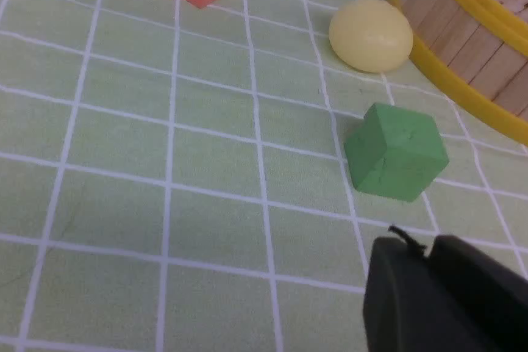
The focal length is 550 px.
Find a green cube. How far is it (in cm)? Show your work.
Position in the image: (395, 150)
Endpoints: (345, 141), (447, 164)
Size in the image = √((447 - 345)² + (164 - 141)²) = 105 px
Real size ≈ 5.3 cm
Depth = focal length × real size / size in the image = 550 × 5.3 / 105 = 27.8 cm
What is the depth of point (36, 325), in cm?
19.4
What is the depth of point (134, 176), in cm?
25.1
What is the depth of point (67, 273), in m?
0.210
